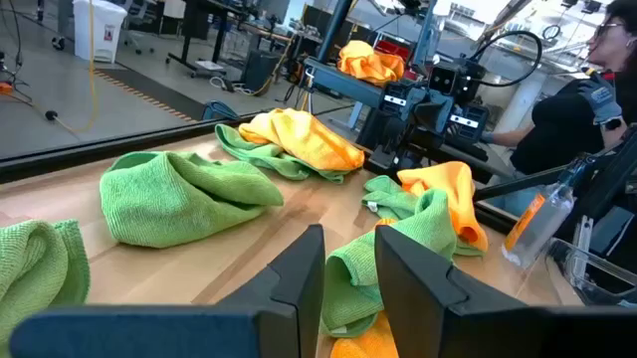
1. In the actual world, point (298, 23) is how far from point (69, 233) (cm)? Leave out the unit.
526.6
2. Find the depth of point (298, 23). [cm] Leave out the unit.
487.8
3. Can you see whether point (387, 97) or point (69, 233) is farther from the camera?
point (387, 97)
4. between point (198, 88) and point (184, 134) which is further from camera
point (198, 88)
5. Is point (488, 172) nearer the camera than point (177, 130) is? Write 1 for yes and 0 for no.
0
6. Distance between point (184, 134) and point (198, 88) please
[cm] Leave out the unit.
384.3
